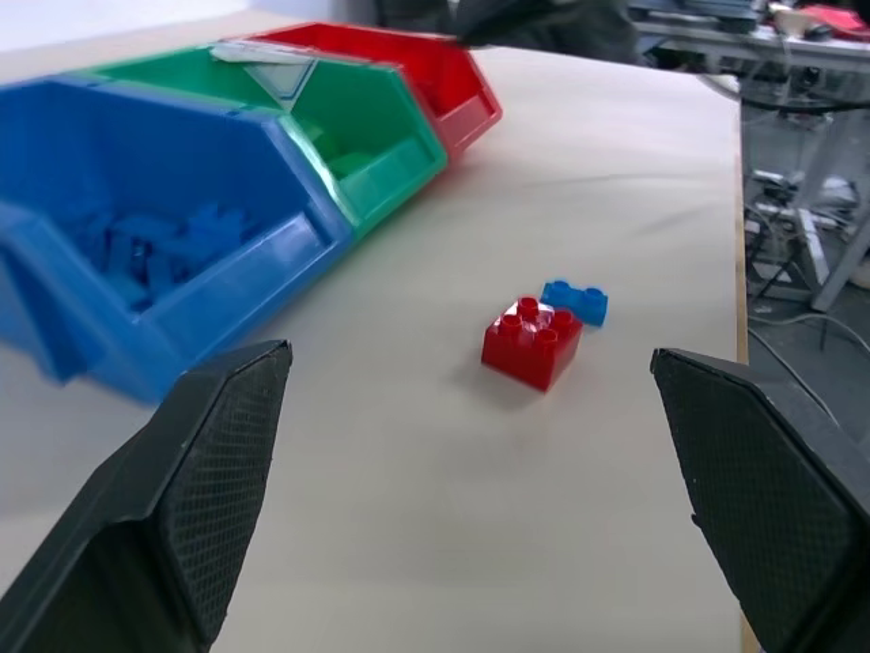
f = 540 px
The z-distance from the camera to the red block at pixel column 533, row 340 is 0.215 m.
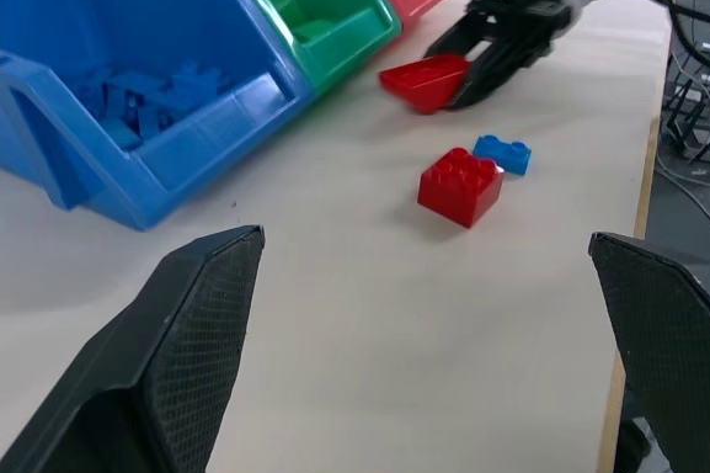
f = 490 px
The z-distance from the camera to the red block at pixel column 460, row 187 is 0.230 m.
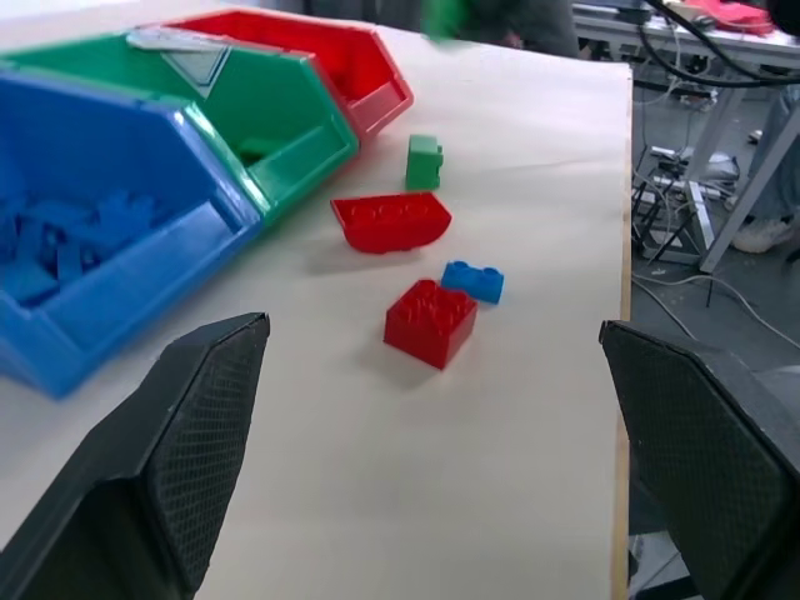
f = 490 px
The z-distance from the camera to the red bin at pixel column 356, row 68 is 0.427 m.
